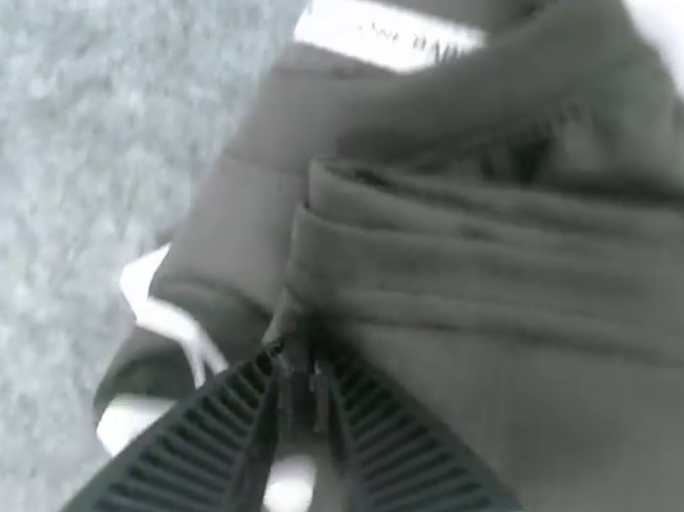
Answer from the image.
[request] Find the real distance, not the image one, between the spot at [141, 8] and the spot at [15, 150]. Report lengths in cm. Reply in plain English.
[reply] That's roughly 5.6 centimeters.
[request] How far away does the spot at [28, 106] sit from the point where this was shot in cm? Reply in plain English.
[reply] It's roughly 16.9 centimeters from the lens.
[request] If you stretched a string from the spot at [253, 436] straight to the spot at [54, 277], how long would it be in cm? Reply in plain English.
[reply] Roughly 11.5 centimeters.
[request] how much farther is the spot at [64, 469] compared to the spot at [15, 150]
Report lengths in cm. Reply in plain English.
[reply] Just about 2.9 centimeters.
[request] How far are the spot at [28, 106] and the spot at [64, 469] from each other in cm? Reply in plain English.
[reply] Roughly 12.3 centimeters in a straight line.
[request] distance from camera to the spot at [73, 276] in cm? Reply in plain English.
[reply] Estimated at 18.3 centimeters.
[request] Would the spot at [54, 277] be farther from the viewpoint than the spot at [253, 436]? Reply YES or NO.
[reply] YES
